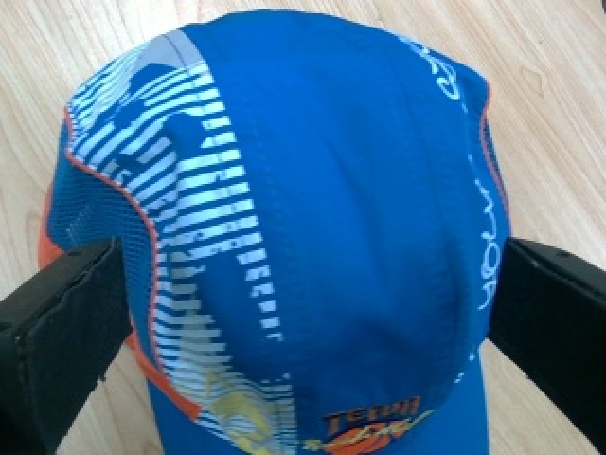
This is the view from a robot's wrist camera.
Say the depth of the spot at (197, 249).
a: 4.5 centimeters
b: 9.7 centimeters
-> b: 9.7 centimeters
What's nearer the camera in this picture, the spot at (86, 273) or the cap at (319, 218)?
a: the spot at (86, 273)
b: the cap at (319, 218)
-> a: the spot at (86, 273)
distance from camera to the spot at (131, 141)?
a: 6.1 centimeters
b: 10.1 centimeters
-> b: 10.1 centimeters
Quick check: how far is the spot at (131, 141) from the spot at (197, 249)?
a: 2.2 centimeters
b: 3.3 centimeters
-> b: 3.3 centimeters
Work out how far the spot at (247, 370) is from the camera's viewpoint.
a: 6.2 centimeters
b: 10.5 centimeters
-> b: 10.5 centimeters
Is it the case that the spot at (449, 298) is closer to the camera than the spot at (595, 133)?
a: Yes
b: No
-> a: Yes
